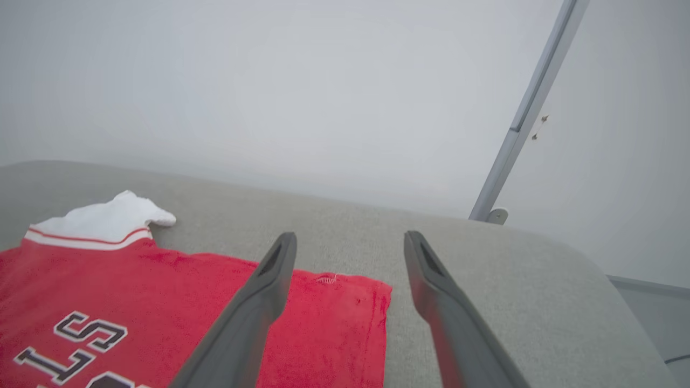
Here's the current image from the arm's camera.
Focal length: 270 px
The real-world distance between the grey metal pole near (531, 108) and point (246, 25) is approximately 21.3 in.
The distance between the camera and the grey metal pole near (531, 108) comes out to 19.9 in.
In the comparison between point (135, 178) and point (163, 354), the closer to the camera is point (163, 354).
